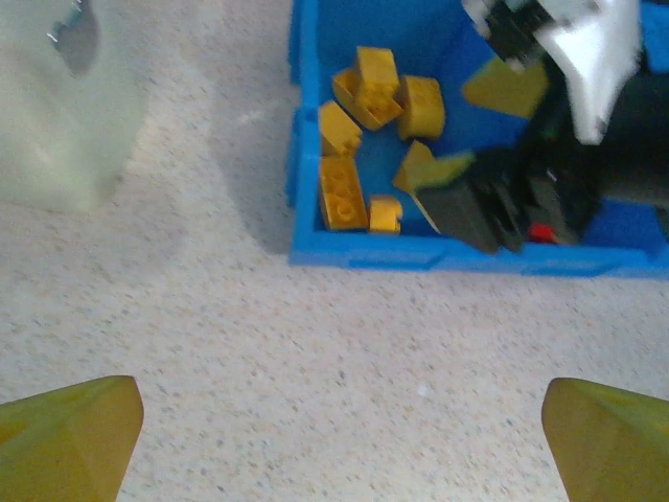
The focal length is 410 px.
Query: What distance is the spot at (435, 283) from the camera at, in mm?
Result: 345
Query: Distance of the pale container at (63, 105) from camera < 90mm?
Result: no
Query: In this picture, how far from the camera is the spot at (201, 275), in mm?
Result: 308
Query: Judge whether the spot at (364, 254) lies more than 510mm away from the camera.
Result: no
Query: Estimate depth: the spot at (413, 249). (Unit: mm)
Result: 283
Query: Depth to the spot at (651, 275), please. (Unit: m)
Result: 0.370
